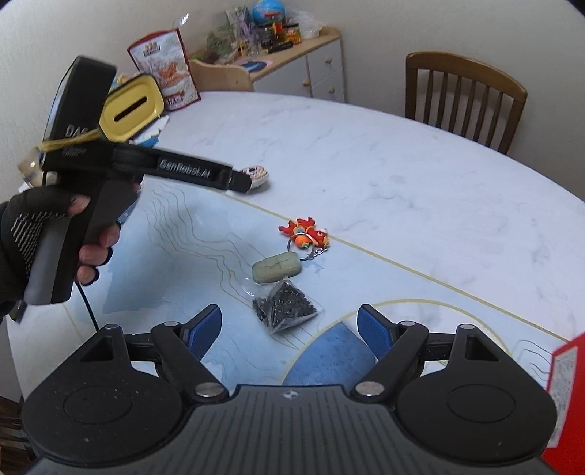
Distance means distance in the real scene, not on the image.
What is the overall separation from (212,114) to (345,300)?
522 millimetres

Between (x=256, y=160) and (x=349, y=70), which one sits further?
(x=349, y=70)

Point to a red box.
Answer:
(565,380)

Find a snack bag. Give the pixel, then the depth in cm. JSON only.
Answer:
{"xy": [165, 73], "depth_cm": 53.8}

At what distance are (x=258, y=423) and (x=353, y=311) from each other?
0.713 ft

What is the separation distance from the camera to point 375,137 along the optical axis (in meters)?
0.410

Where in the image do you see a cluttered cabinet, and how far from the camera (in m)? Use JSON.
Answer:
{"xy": [293, 55], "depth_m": 0.703}

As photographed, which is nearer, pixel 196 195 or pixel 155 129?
pixel 196 195

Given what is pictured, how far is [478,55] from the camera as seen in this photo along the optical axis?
2.041ft

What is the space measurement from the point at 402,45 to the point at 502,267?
3.166ft

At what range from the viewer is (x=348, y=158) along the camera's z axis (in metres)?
0.386

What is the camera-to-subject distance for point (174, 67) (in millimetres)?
534

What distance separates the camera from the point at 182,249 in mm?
331

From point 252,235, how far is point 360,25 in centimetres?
101.9

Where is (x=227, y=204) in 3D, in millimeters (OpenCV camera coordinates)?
(-86, -55, 367)

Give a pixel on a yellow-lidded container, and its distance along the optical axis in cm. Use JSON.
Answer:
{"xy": [130, 110], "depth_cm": 51.8}

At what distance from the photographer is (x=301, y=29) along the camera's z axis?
0.794 m

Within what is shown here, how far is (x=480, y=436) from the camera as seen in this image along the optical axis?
3.4 centimetres

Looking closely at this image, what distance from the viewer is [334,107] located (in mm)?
487

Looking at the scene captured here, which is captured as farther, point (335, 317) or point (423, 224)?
point (423, 224)

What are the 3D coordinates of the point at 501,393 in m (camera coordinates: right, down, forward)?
(0.051, 0.036, 0.044)
